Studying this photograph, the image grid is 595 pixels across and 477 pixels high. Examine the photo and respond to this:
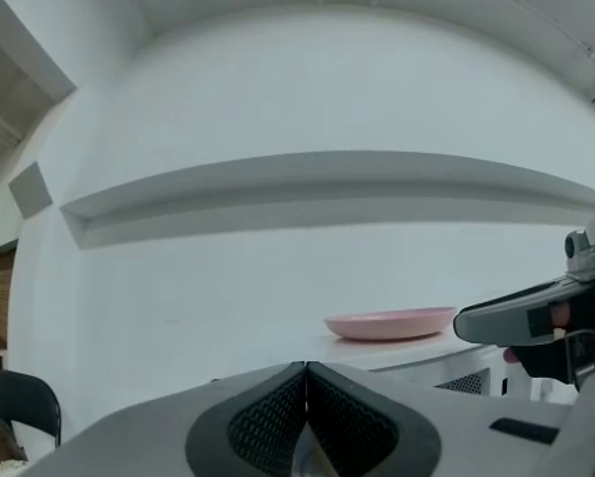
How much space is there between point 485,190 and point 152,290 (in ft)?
4.349

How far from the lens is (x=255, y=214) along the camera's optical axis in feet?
2.257

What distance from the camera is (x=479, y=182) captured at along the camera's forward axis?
0.643 meters

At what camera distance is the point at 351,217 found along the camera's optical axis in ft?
2.163

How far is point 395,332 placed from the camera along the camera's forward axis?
0.249 m

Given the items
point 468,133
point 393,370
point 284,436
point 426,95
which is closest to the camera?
point 284,436

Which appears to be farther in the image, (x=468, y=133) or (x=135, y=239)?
(x=135, y=239)

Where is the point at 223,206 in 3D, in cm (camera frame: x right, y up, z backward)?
(-25.8, 11.6, -70.9)

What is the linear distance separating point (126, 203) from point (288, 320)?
78.7cm

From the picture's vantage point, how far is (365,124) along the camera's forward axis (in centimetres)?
58.3

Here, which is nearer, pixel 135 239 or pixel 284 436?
pixel 284 436

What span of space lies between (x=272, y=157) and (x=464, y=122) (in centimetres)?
70.8

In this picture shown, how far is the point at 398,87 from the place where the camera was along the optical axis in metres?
0.649

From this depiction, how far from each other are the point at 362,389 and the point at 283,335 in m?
0.542

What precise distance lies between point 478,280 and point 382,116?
0.634m

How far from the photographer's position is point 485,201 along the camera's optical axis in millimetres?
645

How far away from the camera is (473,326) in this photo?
0.119m

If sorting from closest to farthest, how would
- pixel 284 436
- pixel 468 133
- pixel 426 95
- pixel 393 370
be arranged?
1. pixel 284 436
2. pixel 393 370
3. pixel 468 133
4. pixel 426 95

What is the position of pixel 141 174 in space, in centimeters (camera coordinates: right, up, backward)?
(-52.4, 22.3, -59.8)

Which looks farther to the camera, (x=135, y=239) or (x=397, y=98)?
(x=135, y=239)

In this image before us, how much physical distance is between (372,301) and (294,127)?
57.0 centimetres

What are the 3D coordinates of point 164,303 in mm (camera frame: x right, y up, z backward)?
(-451, -214, -614)

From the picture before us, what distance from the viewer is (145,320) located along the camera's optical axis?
0.599 meters
